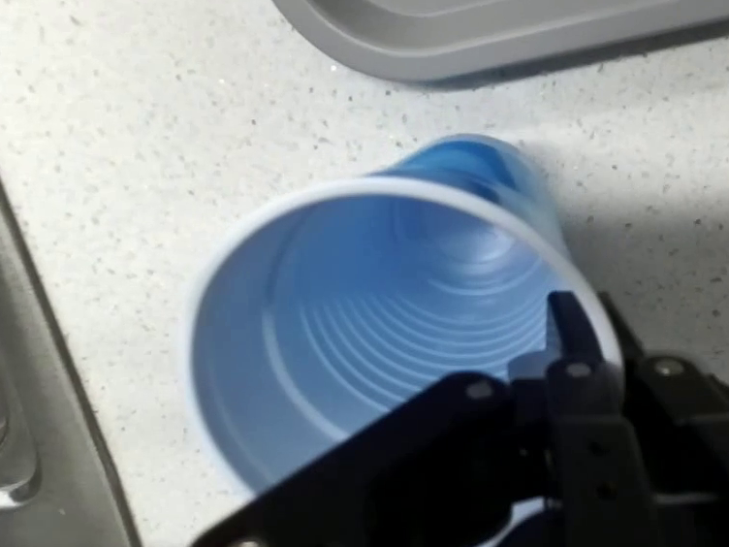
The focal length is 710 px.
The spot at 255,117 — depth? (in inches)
11.0
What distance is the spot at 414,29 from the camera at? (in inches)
9.5
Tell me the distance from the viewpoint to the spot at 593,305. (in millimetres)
135
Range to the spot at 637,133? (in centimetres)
24.1
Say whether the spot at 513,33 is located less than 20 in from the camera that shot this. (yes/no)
yes
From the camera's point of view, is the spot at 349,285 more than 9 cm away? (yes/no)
yes
